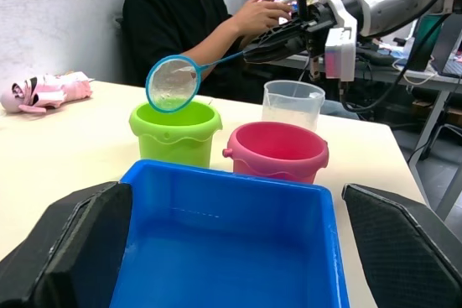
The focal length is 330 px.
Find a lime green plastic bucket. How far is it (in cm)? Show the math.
Location: (178, 137)
Edges: (130, 124), (212, 136)
Size in pixels = sqrt((212 - 130)^2 + (136 - 124)^2) = 83 px
Real size: about 9.7 cm
Distance = focal length * real size / size in pixels = 330 * 9.7 / 83 = 38.6 cm
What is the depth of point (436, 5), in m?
0.359
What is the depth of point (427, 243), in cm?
6.4
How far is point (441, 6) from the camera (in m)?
0.359
